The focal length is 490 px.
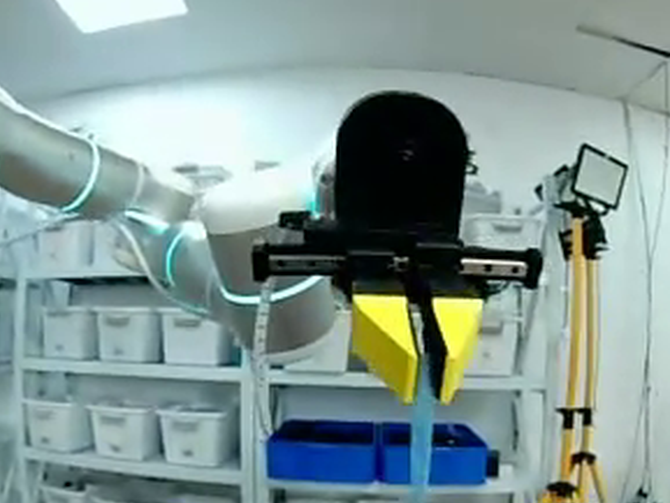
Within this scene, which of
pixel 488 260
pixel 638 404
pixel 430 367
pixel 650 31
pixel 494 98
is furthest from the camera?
pixel 494 98

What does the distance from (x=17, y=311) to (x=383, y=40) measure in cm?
225.9

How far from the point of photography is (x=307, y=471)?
169.8cm

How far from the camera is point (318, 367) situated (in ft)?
5.89

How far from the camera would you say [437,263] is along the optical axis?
0.23m

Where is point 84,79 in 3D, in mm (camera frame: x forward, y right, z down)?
(2680, -1559, -1153)

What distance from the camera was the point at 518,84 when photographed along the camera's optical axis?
2.64m

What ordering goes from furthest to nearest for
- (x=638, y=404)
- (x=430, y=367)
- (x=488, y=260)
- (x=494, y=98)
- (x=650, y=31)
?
(x=494, y=98), (x=638, y=404), (x=650, y=31), (x=488, y=260), (x=430, y=367)

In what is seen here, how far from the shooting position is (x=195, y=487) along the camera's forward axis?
2012mm

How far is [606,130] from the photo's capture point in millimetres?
2564

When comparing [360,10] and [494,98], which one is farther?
[494,98]

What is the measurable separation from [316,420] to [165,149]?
1.71 metres

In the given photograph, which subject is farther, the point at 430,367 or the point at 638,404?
the point at 638,404

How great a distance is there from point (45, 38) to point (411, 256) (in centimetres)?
285.3

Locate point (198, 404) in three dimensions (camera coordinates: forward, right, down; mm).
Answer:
(2262, -684, 730)

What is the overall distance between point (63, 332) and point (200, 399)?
75.4 centimetres

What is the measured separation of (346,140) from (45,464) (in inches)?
103.85

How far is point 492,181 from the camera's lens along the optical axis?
2.51 m

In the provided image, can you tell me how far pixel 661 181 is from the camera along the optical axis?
2.48m

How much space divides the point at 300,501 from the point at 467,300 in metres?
2.10

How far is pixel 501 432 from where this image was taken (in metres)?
2.22

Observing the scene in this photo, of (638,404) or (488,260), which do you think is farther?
(638,404)

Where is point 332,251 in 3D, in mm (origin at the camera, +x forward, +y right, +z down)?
(240, -1, 0)
